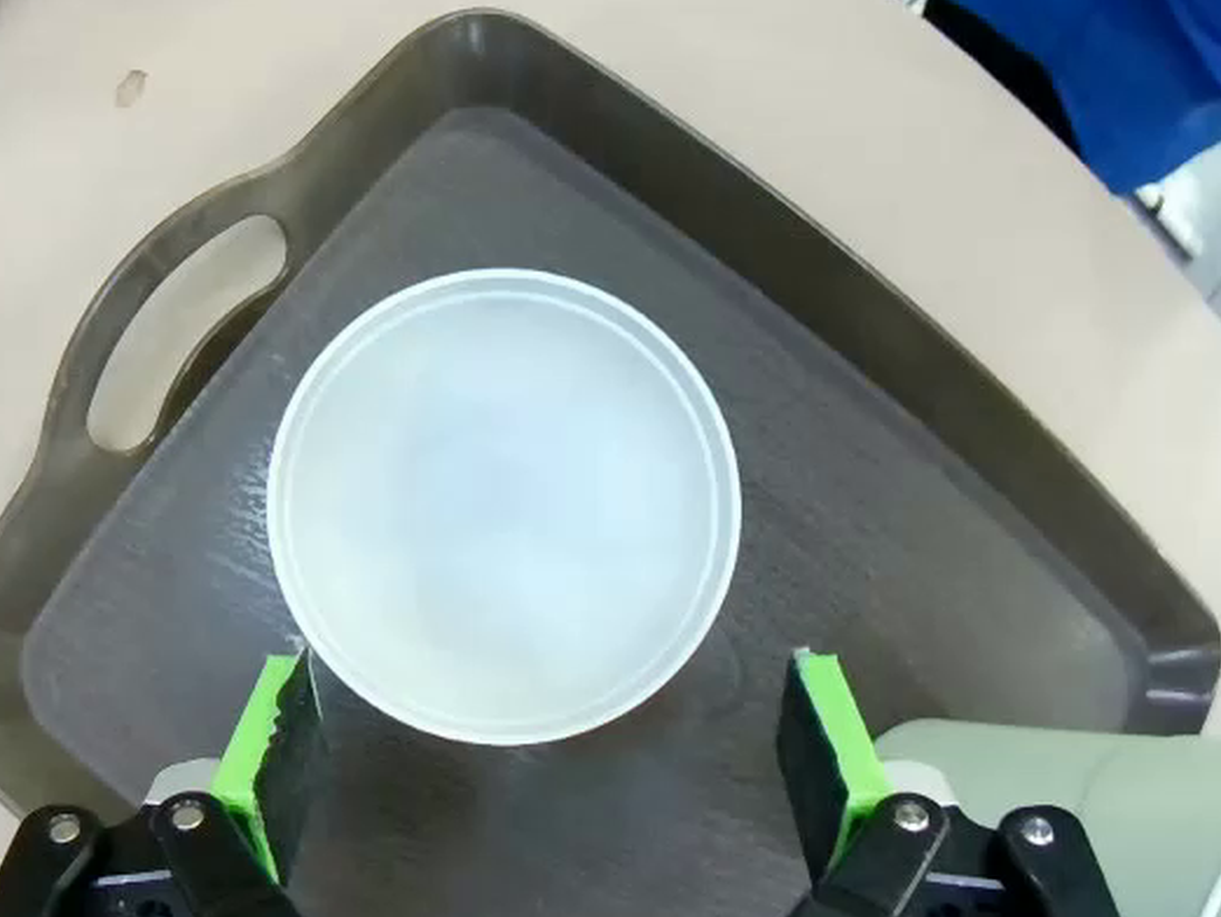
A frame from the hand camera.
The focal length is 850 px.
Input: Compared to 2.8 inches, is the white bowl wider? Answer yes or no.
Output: yes
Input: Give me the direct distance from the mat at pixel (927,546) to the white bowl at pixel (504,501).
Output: 5.8 inches
